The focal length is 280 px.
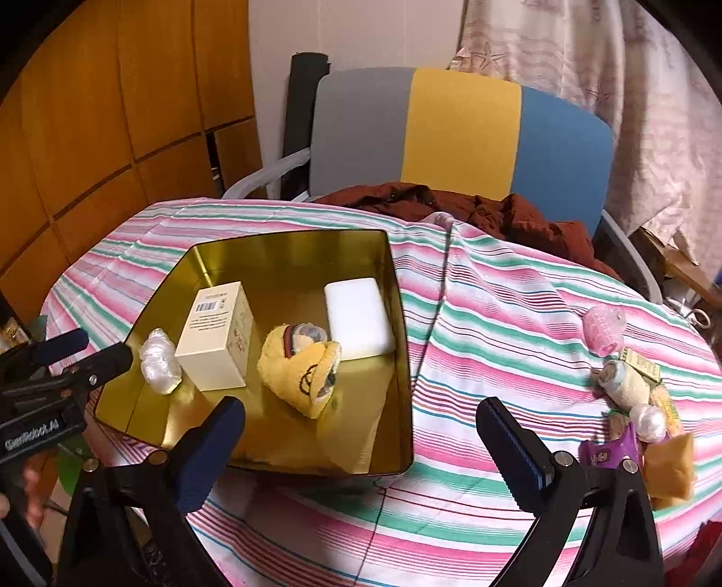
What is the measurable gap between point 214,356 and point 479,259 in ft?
1.103

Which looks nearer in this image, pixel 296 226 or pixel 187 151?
pixel 296 226

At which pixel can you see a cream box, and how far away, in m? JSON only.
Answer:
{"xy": [217, 339], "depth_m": 0.191}

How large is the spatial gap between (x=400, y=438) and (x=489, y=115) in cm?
87.1

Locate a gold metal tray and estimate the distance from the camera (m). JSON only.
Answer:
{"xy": [289, 253], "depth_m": 0.324}

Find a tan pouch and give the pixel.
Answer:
(670,468)

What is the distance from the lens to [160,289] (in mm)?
248

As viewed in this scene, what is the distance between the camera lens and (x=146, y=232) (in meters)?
0.455

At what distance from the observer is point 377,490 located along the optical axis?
0.161m

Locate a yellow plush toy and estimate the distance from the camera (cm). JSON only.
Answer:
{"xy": [303, 370], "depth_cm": 18.4}

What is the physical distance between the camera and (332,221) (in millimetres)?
419

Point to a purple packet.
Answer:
[607, 454]

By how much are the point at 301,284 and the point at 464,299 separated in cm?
18.3

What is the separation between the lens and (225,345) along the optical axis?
188 millimetres

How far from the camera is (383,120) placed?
71.7cm

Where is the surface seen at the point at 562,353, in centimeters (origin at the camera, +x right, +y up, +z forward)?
(21.9, -4.1, 24.1)

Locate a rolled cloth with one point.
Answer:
(627, 382)

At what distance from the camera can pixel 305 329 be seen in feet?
0.644

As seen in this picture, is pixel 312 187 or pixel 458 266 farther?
pixel 312 187

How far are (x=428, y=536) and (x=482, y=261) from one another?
328 mm

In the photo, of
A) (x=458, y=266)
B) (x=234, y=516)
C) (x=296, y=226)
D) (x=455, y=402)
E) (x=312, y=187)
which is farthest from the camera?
(x=312, y=187)

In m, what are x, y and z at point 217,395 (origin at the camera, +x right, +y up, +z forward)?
(-0.123, -0.069, 0.210)

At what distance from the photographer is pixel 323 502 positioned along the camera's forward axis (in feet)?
0.508
